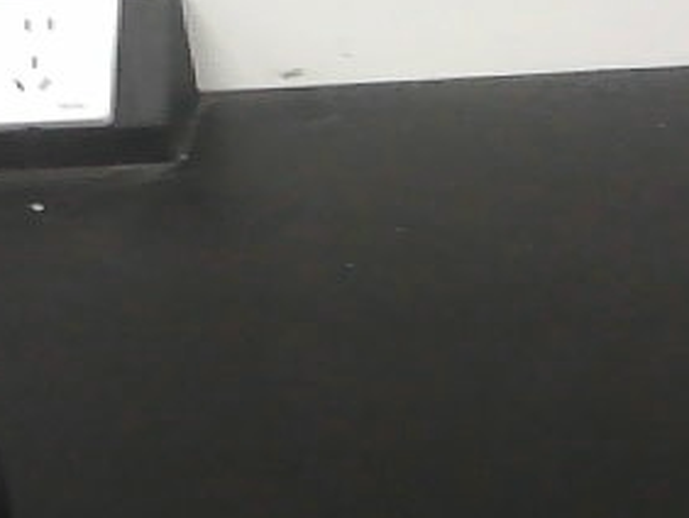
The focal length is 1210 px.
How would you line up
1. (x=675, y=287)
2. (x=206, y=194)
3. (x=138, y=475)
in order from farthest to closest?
1. (x=206, y=194)
2. (x=675, y=287)
3. (x=138, y=475)

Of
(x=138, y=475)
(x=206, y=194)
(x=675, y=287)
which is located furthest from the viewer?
(x=206, y=194)

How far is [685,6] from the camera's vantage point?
0.695m

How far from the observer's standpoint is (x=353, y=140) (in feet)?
2.189

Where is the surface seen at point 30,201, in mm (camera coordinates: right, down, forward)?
(-164, -30, 639)

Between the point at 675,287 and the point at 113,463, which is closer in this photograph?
the point at 113,463

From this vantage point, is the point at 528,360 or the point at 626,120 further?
the point at 626,120

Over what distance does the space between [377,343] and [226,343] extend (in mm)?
65

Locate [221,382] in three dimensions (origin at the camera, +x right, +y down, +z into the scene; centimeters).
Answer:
(-5.0, 5.0, 49.8)

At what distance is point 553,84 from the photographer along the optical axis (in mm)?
705

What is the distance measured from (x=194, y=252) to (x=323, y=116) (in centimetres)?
15.1

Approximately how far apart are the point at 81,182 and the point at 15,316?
0.122 metres

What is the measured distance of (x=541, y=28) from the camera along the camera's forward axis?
2.320ft

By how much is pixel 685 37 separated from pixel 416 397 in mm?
341

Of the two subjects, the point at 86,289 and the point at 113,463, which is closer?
the point at 113,463

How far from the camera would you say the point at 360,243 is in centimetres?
57.8

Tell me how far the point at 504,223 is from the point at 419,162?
7.7cm

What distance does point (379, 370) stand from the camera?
1.629ft

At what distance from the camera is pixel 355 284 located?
550mm

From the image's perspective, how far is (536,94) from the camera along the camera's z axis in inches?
27.45

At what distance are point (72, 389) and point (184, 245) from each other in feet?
0.363

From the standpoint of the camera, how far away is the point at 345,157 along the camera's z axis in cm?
65.2

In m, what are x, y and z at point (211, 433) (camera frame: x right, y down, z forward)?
(-0.051, 0.068, 0.473)
